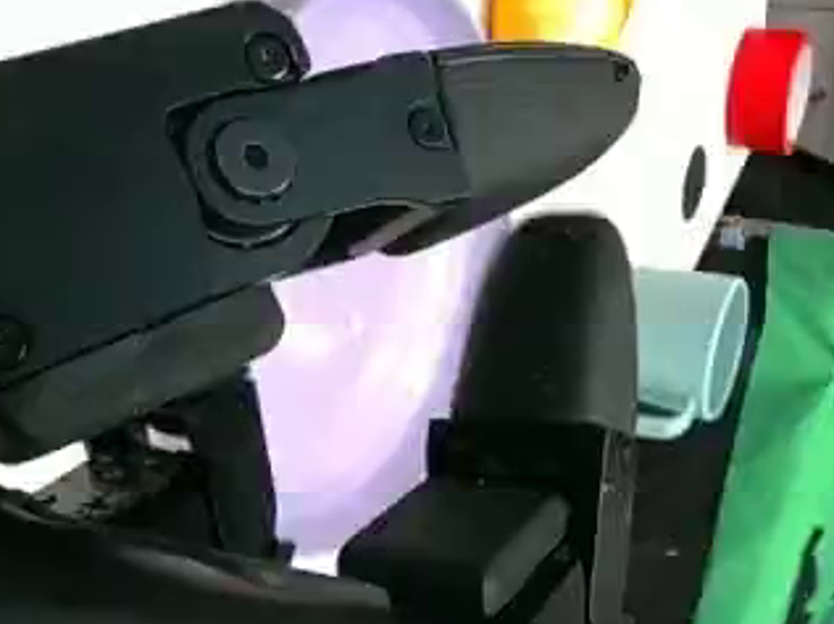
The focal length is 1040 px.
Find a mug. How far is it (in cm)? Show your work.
Pixel: (690, 314)
Endpoints: (691, 272), (691, 425)
Size in the image = 425 - 272 = 153 px
Actual size: about 8.3 cm
Distance = focal length * actual size / size in the image = 1040 * 8.3 / 153 = 56.4 cm
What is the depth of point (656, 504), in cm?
102.1
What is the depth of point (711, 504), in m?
1.014
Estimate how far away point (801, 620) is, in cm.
123.6
